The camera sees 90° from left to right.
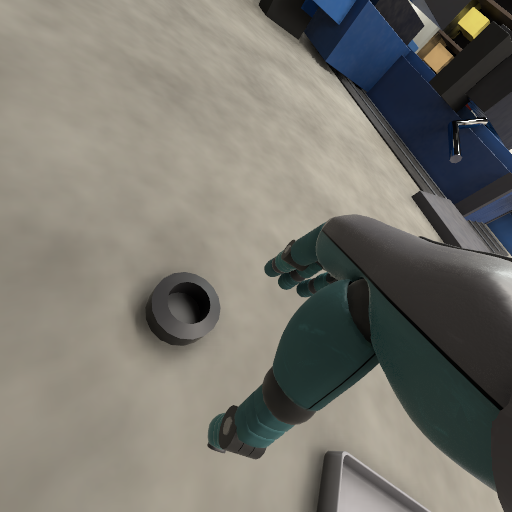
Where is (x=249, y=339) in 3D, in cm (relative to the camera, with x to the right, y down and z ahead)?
(-1.0, 12.5, 38.2)

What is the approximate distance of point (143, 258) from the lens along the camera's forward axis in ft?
1.162

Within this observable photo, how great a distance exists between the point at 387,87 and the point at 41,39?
2335 millimetres

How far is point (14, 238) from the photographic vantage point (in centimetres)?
28.3

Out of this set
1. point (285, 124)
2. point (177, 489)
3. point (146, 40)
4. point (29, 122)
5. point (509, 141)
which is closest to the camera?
point (177, 489)

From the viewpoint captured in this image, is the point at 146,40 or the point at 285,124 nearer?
the point at 146,40

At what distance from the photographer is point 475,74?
4.837 feet

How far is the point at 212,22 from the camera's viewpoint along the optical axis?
3.297ft

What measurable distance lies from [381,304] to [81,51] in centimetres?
70.3

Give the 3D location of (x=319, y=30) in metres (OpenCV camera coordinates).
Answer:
(0.445, -1.579, 1.791)

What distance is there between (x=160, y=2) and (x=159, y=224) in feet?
2.934

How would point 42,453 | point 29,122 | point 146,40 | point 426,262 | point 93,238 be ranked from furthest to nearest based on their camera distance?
1. point 146,40
2. point 29,122
3. point 93,238
4. point 42,453
5. point 426,262

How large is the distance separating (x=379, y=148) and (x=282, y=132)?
3.159 feet

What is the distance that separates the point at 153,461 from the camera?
0.253 metres

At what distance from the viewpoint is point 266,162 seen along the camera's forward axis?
2.233 feet

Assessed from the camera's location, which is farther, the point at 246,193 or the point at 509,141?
the point at 509,141

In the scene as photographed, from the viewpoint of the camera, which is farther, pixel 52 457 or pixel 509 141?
pixel 509 141

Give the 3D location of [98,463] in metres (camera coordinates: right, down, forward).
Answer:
(-0.143, 0.188, 0.232)

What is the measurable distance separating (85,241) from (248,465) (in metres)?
0.335

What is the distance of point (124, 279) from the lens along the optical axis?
0.326 meters

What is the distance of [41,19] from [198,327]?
0.651 m

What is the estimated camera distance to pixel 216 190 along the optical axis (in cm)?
51.1

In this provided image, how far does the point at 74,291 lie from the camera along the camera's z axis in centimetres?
28.9
